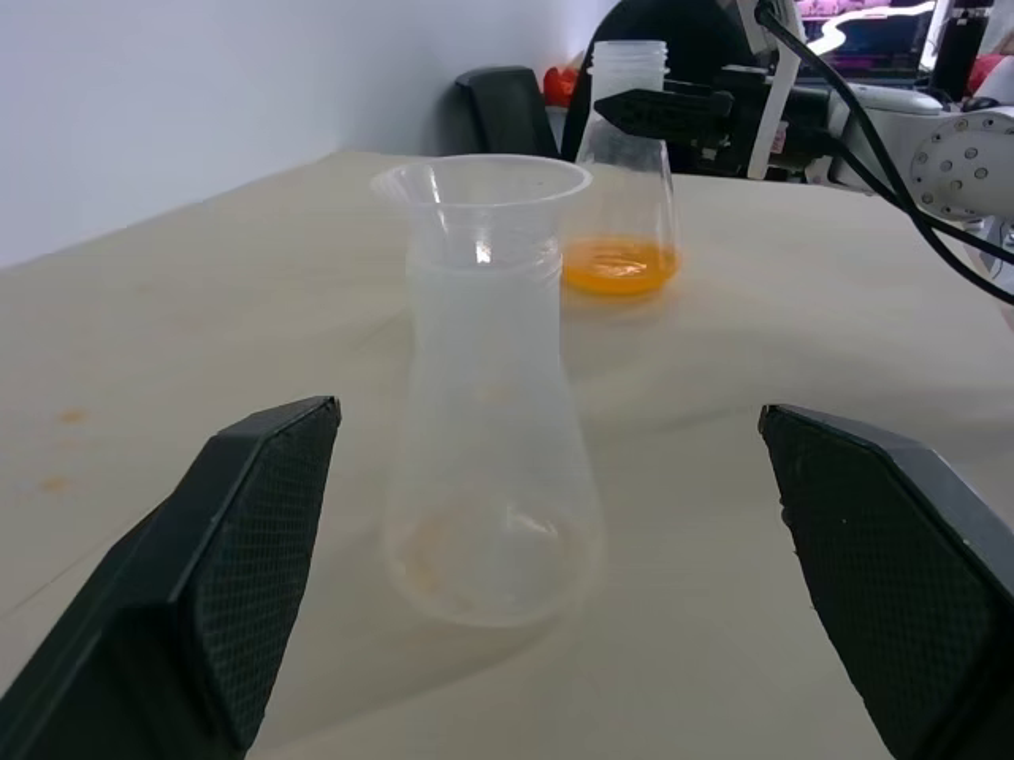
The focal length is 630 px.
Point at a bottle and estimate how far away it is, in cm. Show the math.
Location: (621, 252)
Endpoints: (621, 41), (621, 293)
Span in the image = 293 - 41 = 252 px
Actual span ≈ 16.3 cm
Distance from the camera = focal length · actual span / span in the image = 630 · 16.3 / 252 = 40.8 cm
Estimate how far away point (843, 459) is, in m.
0.079
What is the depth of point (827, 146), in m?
0.330
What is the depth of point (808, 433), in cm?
8.7
